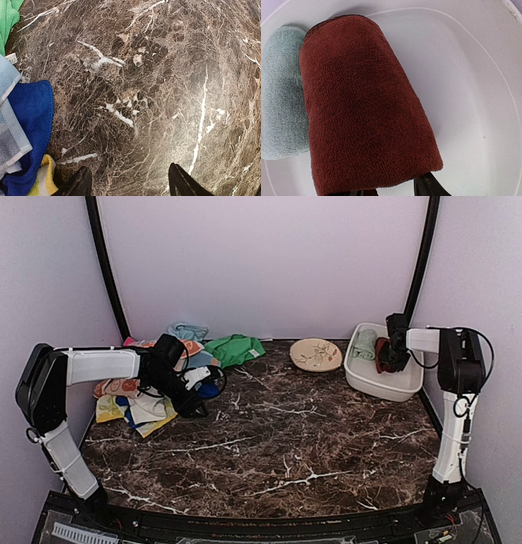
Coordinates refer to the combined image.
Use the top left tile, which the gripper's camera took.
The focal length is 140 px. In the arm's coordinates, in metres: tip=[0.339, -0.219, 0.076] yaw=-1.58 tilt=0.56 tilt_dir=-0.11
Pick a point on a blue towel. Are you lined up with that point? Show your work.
Blue towel: at (32, 118)
Going straight down, the gripper lands at: (126, 152)
Offset right in the picture ~ -0.112 m
Offset up in the picture ~ 0.038 m
Picture right, in the arm's axes = (cos(yaw), sin(yaw)) = (cos(-1.58), sin(-1.58)) = (-0.009, -1.000)
Picture up, in the arm's axes = (-sin(yaw), cos(yaw)) = (1.000, -0.009)
Move = offset right * picture right + offset up * picture up = -0.112 * (-0.009, -1.000) + 0.038 * (1.000, -0.009) = (0.039, 0.112) m
Target = tip + move = (0.339, -0.219) + (0.039, 0.112) = (0.378, -0.107) m
Length of the move = sqrt(0.039**2 + 0.112**2) = 0.119 m
Lined up (within 0.02 m)? 0.119 >= 0.02, so no
